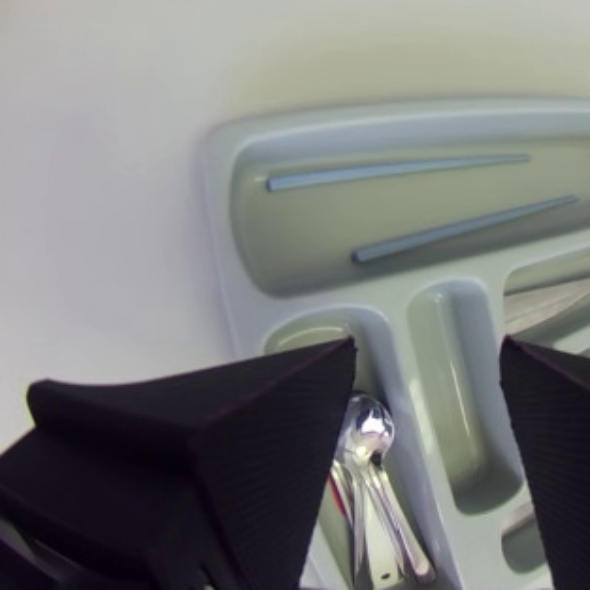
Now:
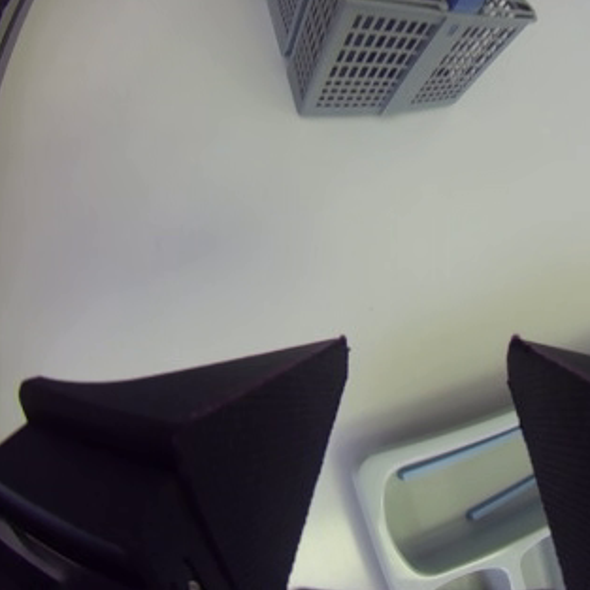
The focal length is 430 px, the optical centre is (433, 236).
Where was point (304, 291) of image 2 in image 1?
[201, 6]
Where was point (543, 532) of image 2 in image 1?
[441, 270]
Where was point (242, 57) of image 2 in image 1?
out of view
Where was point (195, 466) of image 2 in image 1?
on the gripper
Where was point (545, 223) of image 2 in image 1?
out of view
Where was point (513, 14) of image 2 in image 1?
out of view
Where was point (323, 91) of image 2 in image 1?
out of view
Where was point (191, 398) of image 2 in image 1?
on the gripper
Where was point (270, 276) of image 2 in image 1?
out of view
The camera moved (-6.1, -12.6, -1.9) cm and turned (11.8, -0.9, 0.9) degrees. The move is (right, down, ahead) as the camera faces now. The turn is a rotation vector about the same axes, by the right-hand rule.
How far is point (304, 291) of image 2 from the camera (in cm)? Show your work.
Match in image 1: (201, 6)
Lens distortion: too large to triangulate
Depth ≈ 25.2 cm
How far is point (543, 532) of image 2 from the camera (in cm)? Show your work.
Match in image 1: (441, 270)
Lens distortion: too large to triangulate
Depth ≈ 21.3 cm
